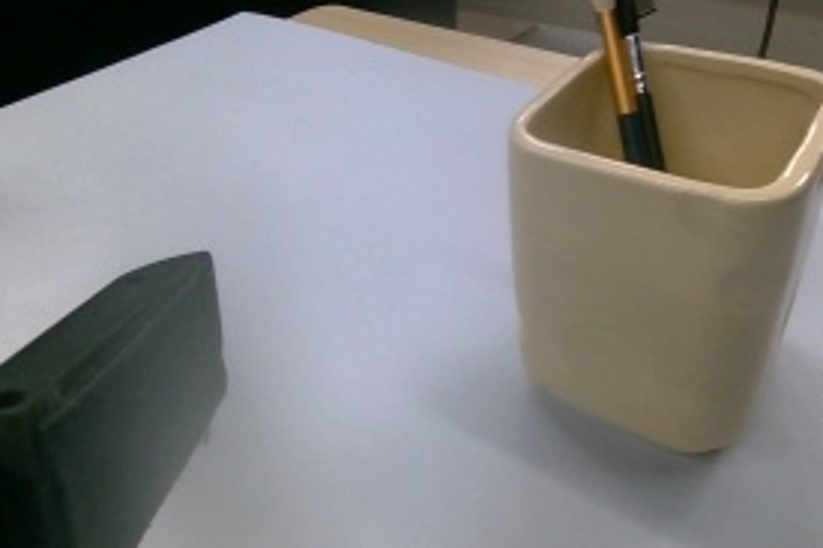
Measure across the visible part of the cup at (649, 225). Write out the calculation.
Actual span ≈ 12.8 cm
Edges: (573, 404), (723, 54)
Span in pixels = sqrt((723 - 573)^2 + (404 - 54)^2) = 381 px
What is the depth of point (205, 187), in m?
0.388
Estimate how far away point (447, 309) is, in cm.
28.7
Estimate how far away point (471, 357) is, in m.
0.264
